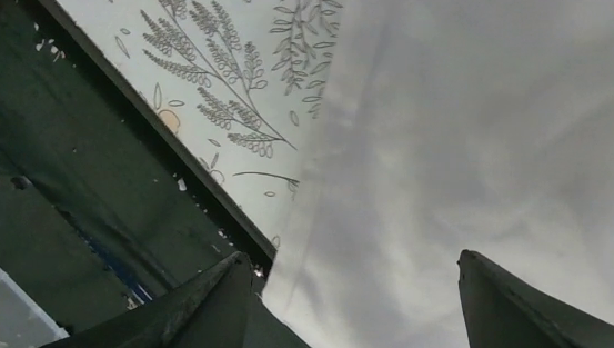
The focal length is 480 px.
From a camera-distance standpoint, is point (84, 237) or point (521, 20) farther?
point (84, 237)

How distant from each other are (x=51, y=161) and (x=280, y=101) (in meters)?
0.115

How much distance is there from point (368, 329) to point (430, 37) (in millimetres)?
112

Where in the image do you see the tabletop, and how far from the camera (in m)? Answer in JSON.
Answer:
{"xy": [213, 52], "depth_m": 0.186}

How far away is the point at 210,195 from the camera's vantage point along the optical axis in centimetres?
20.8

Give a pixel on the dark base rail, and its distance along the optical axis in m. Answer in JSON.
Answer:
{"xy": [47, 198], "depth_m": 0.233}

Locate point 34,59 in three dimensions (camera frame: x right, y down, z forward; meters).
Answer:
(-0.112, -0.047, 0.213)

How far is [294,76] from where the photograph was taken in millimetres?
178

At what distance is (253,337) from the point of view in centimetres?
22.4

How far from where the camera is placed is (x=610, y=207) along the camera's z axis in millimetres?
147

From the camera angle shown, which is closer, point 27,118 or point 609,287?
point 609,287

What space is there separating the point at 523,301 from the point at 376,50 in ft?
0.326

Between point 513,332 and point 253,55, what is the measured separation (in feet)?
0.431

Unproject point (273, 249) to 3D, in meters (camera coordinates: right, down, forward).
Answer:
(-0.014, 0.032, 0.206)

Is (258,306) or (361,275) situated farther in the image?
(258,306)

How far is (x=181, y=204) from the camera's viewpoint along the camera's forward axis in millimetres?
213

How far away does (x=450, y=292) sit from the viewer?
0.177 meters

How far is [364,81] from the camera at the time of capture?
16.8cm

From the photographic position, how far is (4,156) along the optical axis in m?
0.233
